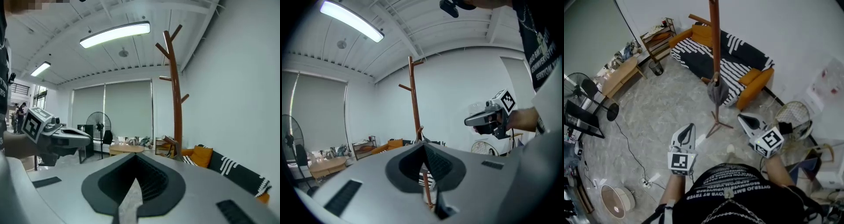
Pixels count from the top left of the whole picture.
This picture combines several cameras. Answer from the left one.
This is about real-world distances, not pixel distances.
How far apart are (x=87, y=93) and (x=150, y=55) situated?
106.91 inches

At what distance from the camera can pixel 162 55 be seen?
6.552ft

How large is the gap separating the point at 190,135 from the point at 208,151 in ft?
3.23

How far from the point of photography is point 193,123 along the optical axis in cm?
197.6

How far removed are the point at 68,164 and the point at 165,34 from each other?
118.09 inches

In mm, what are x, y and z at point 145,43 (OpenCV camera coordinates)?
(122, -1517, 1580)

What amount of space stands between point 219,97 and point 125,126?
248.8cm

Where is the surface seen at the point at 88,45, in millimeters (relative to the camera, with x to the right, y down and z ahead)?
(-890, -1142, 1097)

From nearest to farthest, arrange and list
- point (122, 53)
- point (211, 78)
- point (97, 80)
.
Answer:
point (211, 78)
point (122, 53)
point (97, 80)

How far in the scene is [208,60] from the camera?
1.20 meters

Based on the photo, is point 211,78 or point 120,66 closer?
point 211,78

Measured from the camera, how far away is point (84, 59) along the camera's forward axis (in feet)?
6.13

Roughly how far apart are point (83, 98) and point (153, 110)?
276.8cm

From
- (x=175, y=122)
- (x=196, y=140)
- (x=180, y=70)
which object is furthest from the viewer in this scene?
(x=180, y=70)

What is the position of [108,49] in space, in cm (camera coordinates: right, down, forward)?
(-73.3, -147.7, 168.6)

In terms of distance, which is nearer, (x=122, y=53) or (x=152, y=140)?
(x=122, y=53)

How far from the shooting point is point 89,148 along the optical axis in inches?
92.99

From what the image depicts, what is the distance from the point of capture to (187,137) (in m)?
2.17

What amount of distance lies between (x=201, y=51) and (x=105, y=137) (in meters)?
3.46

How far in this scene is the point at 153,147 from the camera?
2.36 metres

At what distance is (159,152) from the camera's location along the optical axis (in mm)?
2176

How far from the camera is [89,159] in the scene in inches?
85.63

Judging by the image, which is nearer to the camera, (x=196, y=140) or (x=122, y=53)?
(x=122, y=53)
